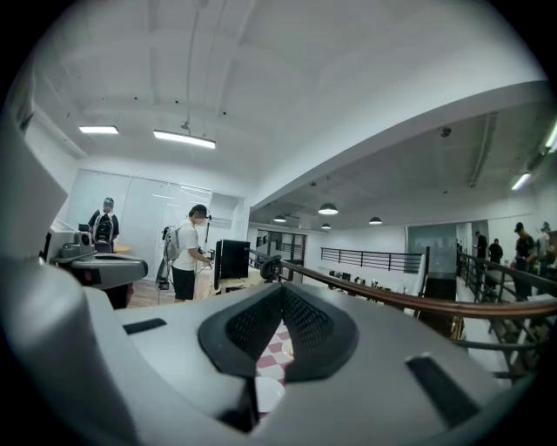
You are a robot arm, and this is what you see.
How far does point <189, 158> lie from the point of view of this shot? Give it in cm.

274 cm

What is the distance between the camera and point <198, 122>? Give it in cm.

224 cm

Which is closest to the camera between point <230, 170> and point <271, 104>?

point <271, 104>

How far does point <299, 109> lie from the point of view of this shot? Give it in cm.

187 cm

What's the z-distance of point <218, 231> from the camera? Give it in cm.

358 cm

